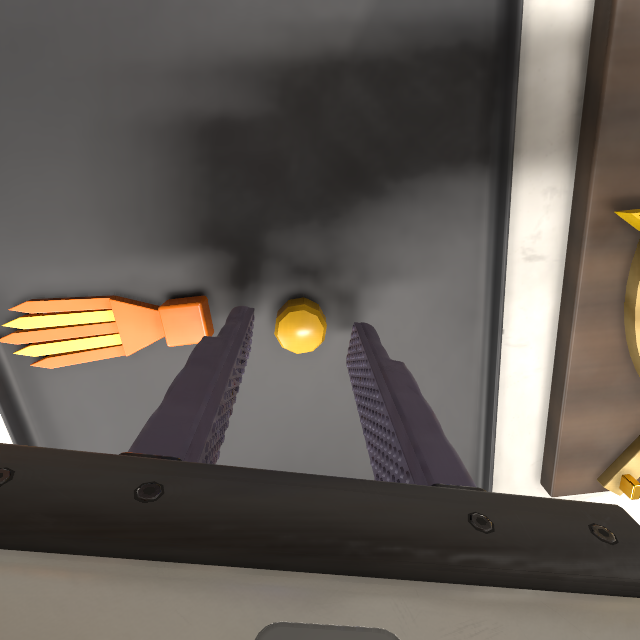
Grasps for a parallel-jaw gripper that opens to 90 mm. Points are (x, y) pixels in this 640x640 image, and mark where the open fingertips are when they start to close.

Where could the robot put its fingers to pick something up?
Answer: [[255, 323], [344, 323]]

